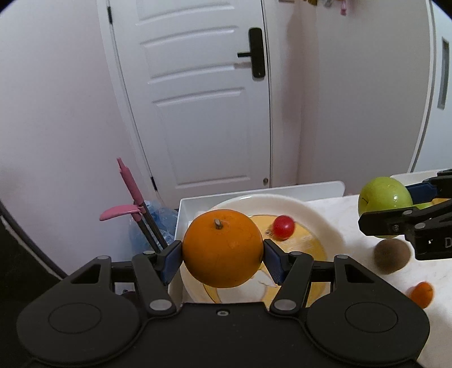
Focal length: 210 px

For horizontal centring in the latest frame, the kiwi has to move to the left.
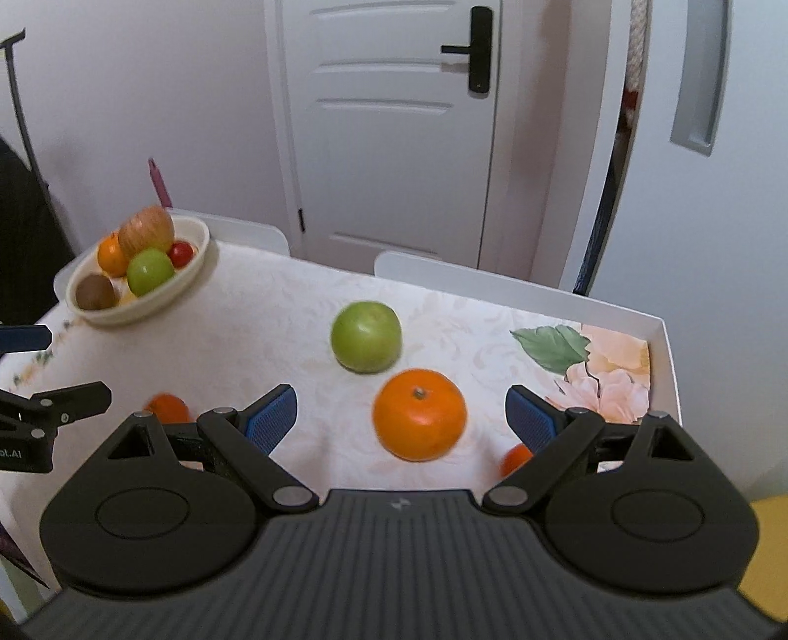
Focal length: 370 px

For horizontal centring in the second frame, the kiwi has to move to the right.
